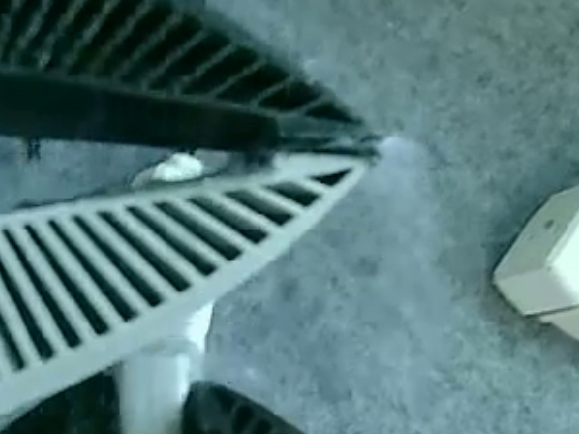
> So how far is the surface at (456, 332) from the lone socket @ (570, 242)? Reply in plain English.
The actual distance between the surface at (456, 332) and the lone socket @ (570, 242) is close to 48 millimetres.
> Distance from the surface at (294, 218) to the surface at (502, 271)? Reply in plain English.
The vector from the surface at (502, 271) to the surface at (294, 218) has a length of 197 millimetres.
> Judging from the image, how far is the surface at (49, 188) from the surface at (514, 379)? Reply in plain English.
As the crow flies, the surface at (49, 188) to the surface at (514, 379) is 171 millimetres.
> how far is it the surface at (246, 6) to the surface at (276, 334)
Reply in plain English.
The segment joining the surface at (246, 6) and the surface at (276, 334) has a length of 113 millimetres.
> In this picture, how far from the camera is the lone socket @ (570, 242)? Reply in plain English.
The lone socket @ (570, 242) has a depth from the camera of 294 millimetres.
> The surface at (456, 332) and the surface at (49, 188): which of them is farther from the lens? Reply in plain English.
Between the surface at (49, 188) and the surface at (456, 332), the one that lies farther from the camera is the surface at (456, 332).
